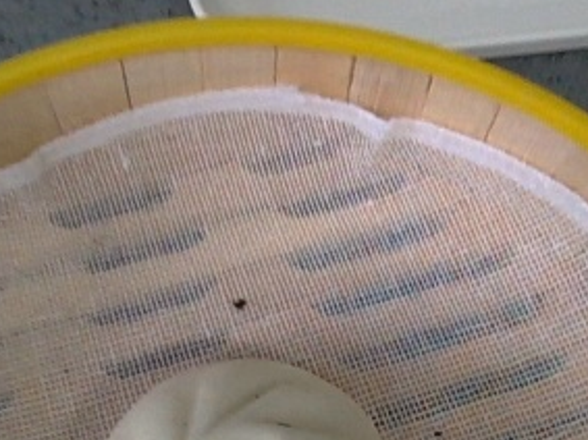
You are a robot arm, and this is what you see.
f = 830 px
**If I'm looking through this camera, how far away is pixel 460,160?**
19.4 cm

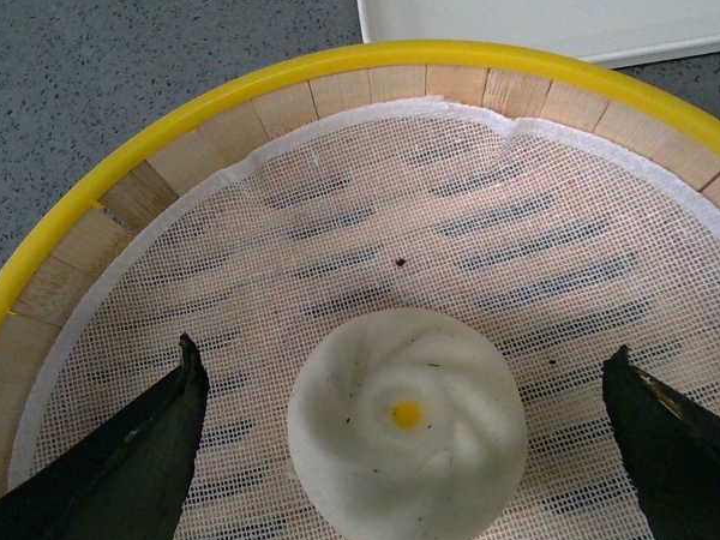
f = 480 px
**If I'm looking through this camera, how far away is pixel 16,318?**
12.2 cm

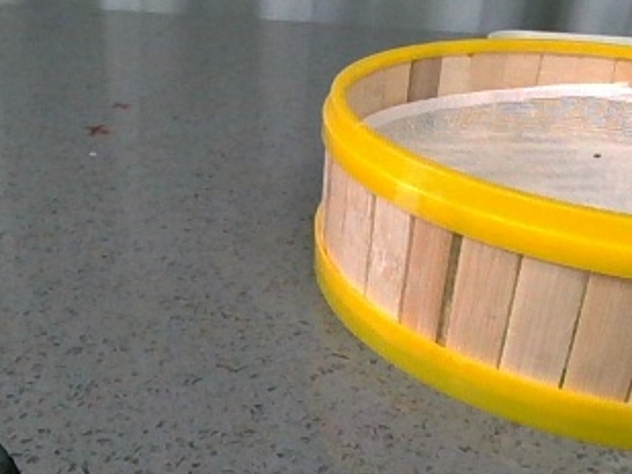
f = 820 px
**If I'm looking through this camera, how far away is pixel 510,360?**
22.7 cm

